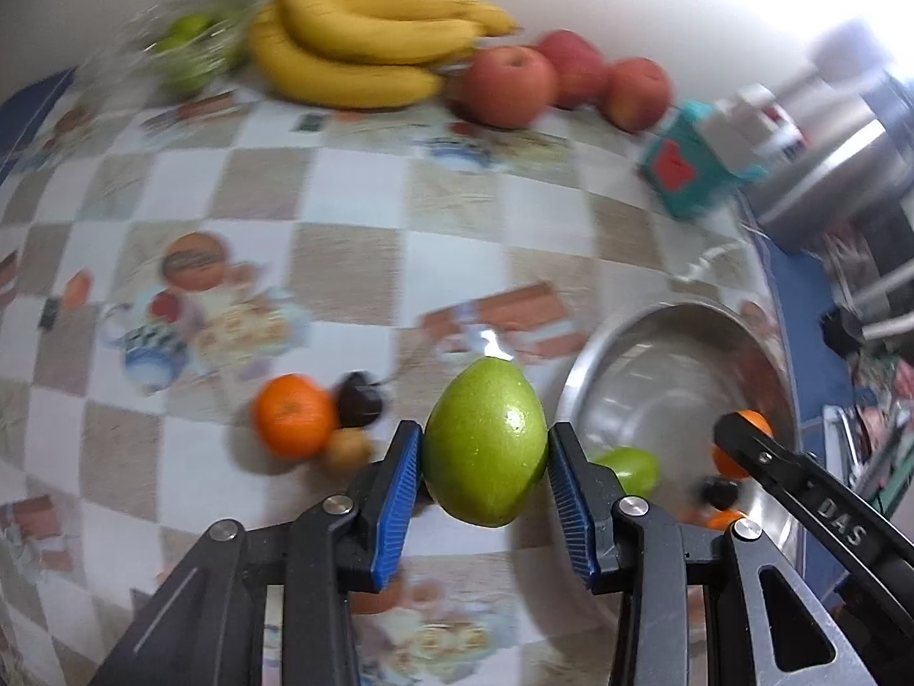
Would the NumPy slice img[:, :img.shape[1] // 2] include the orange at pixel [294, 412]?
yes
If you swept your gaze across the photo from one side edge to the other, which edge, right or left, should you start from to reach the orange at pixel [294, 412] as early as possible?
left
